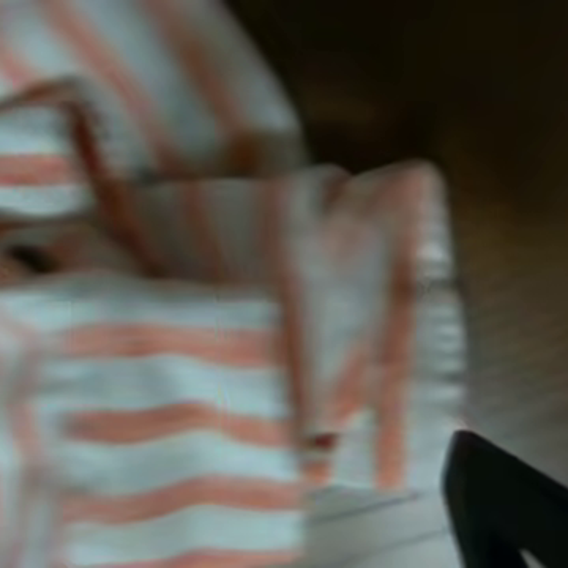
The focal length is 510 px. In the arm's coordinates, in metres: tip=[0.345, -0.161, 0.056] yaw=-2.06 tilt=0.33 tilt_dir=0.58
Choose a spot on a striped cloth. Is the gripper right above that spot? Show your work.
Striped cloth: pixel (194, 368)
Where the gripper would land: (274, 341)
Gap right in the picture ~ -0.018 m
Gap up in the picture ~ -0.002 m
Picture right, in the arm's axes = (cos(yaw), sin(yaw)) = (cos(-2.06), sin(-2.06)) = (-0.470, -0.883)
Picture up, in the arm's axes = (-sin(yaw), cos(yaw)) = (0.883, -0.470)
Move = gap right * picture right + gap up * picture up = -0.018 * (-0.470, -0.883) + (-0.002) * (0.883, -0.470) = (0.007, 0.017) m
Target = tip + move = (0.345, -0.161) + (0.007, 0.017) = (0.352, -0.144) m
Length of the move = sqrt(0.007**2 + 0.017**2) = 0.018 m
Lined up (within 0.02 m)? 0.018 < 0.02, so yes
